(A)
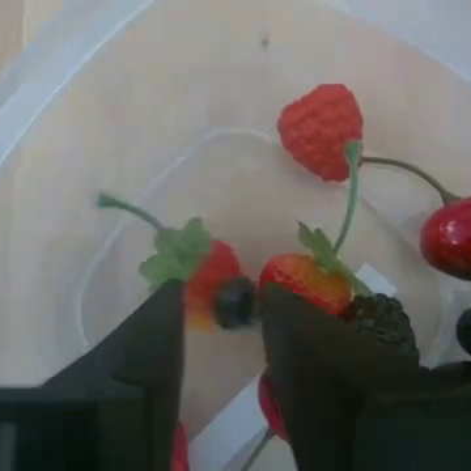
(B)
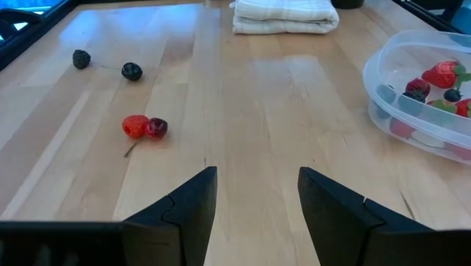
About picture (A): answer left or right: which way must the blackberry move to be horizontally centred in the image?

left

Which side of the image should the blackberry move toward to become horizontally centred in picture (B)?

right

